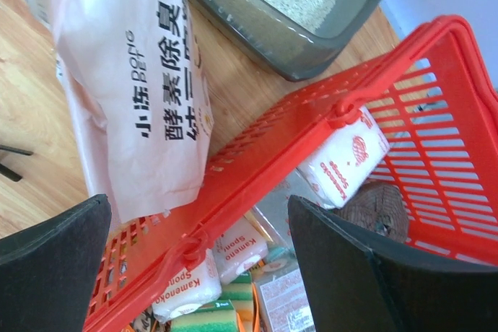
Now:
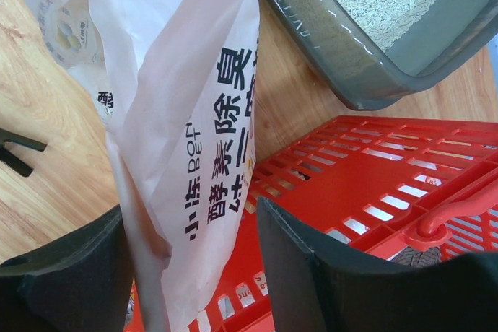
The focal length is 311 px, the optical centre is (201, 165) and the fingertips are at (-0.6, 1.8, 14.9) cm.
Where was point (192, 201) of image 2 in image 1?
[140, 105]
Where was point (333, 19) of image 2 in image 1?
[254, 6]
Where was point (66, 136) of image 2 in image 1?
[49, 143]
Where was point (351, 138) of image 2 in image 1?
[294, 101]
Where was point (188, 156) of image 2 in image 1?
[131, 67]
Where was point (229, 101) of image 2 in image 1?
[171, 44]
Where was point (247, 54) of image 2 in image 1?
[177, 9]
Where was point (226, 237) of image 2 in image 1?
[189, 159]
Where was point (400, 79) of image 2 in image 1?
[325, 46]
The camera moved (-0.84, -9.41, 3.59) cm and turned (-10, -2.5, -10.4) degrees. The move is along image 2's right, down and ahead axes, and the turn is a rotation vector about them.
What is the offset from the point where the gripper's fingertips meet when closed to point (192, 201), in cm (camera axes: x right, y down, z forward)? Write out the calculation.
Same point in image 1: (140, 105)
Lens distortion: small
Corrected for the turn = (140, 105) rotated by (10, 2.5, 10.4) degrees = (168, 38)
Parallax in y = 38 - 201 = -163 px
Pixels from centre = 38 - 165 = -127 px
Depth = (focal length * move down - pixels from centre * move ahead) / parallax = (311 * (-9.41) - (-127) * 3.59) / (-163) = (-2926.51 - (-455.93)) / (-163) = -2470.58 / (-163) = 15.2 cm
Right of the camera = (x - centre x) * depth / focal length = (192 - 201) * 15.2 / 311 = -0.4 cm
Down from the camera = (y - centre y) * depth / focal length = (201 - 165) * 15.2 / 311 = 1.8 cm
From the fingertips = (right, down, depth) - fingertips = (-0.4, 1.8, 15.2) - (-0.6, 1.8, 14.9) = (0.2, 0.0, 0.3) cm
Between the fingers? yes
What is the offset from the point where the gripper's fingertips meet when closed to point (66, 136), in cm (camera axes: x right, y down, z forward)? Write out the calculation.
Same point in image 1: (49, 143)
Lens distortion: small
Corrected for the turn = (49, 143) rotated by (10, 2.5, 10.4) degrees = (72, 62)
Parallax in y = 62 - 136 = -74 px
Pixels from centre = 62 - 165 = -103 px
Depth = (focal length * move down - pixels from centre * move ahead) / parallax = (311 * (-9.41) - (-103) * 3.59) / (-74) = (-2926.51 - (-369.77)) / (-74) = -2556.74 / (-74) = 34.6 cm
Right of the camera = (x - centre x) * depth / focal length = (66 - 201) * 34.6 / 311 = -15.0 cm
Down from the camera = (y - centre y) * depth / focal length = (136 - 165) * 34.6 / 311 = -3.2 cm
From the fingertips = (right, down, depth) - fingertips = (-15.0, -3.2, 34.6) - (-0.6, 1.8, 14.9) = (-14.4, -5.0, 19.7) cm
Between the fingers? no
